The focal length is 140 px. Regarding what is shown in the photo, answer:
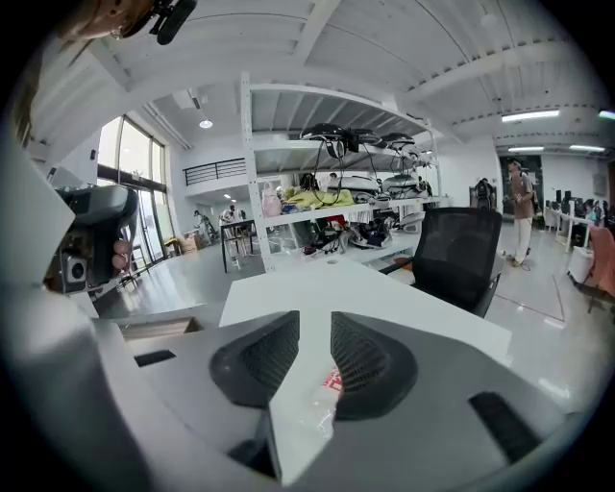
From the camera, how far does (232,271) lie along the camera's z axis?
83.63 inches

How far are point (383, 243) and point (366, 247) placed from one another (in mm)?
163

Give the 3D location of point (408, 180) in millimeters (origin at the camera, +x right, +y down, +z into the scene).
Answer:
(1007, -640, 1287)

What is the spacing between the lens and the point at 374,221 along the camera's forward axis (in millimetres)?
1459

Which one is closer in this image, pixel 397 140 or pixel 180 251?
pixel 397 140

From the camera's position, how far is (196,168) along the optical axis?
211.50 inches

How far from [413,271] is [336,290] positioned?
0.712 meters

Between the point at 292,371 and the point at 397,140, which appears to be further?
the point at 397,140

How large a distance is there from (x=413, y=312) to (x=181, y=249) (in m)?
6.663

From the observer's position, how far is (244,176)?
6.168 metres

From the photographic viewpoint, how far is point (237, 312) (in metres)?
0.436

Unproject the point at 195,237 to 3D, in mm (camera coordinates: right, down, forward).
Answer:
(-4530, -135, 4726)

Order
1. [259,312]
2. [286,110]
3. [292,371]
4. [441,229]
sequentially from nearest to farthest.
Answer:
[292,371] < [259,312] < [441,229] < [286,110]

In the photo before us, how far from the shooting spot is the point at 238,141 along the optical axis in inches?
223.96

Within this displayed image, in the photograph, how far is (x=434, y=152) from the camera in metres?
1.240

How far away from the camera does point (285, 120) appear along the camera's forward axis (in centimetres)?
105.6

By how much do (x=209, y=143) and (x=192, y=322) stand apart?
7.766 meters
